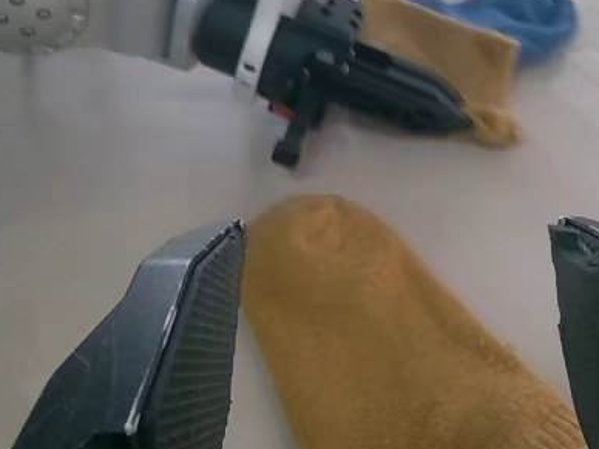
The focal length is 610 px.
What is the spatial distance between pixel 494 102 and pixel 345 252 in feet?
0.47

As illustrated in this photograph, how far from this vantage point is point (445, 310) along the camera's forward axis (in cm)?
22.5

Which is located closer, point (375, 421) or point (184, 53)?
point (375, 421)

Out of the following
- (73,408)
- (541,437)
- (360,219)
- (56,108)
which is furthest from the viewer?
(56,108)

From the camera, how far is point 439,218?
0.27 meters

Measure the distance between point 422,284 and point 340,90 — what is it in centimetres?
11.0

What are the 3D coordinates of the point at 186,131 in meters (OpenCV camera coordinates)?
(-0.057, -0.047, 0.311)

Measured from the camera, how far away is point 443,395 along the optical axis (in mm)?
198

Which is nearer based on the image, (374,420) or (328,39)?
(374,420)

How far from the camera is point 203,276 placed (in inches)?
3.15

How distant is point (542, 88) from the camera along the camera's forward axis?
1.119 feet

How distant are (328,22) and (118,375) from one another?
0.792 feet

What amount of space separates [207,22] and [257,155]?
67 millimetres

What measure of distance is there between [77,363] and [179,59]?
245mm

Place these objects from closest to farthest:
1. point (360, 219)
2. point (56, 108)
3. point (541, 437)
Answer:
1. point (541, 437)
2. point (360, 219)
3. point (56, 108)

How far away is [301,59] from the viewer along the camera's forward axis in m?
0.28

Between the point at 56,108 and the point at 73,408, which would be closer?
the point at 73,408

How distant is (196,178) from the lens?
288 millimetres

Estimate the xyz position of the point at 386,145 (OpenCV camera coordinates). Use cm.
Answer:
(4.4, -4.0, 30.4)

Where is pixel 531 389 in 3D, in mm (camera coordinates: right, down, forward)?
(77, 55, 201)

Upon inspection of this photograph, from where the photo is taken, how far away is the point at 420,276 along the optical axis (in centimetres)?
23.7

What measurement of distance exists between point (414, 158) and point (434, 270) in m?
0.07

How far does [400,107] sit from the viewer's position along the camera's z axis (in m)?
0.30
